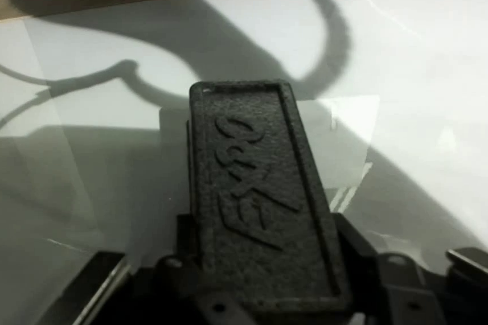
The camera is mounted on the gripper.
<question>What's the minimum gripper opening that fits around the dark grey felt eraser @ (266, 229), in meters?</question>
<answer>0.049 m</answer>
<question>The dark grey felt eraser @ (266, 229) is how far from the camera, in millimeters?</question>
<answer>144 mm</answer>
